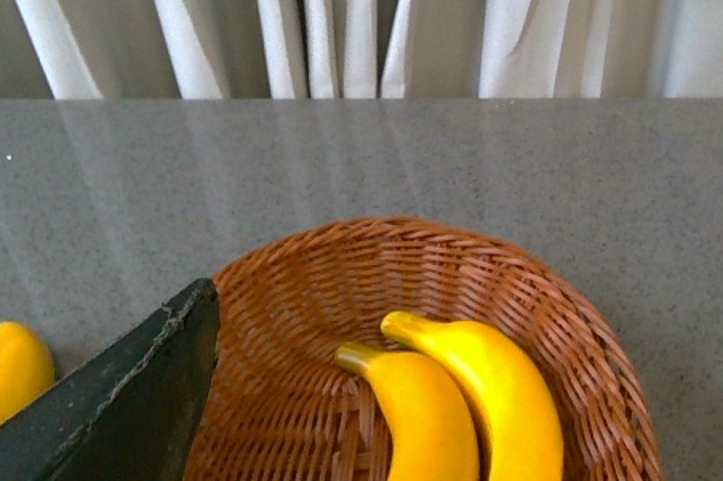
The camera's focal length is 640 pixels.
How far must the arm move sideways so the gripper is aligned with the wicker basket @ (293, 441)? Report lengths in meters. left 0.077
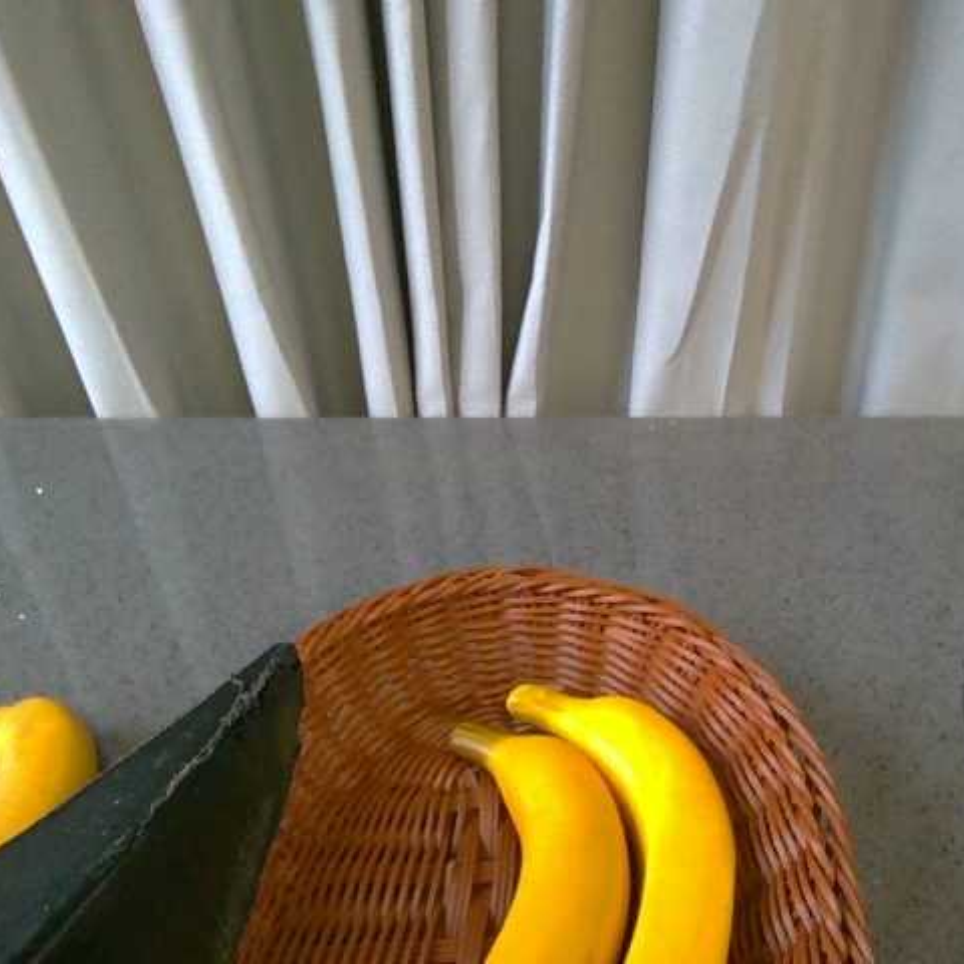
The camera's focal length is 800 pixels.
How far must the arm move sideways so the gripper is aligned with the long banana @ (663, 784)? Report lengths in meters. right 0.026
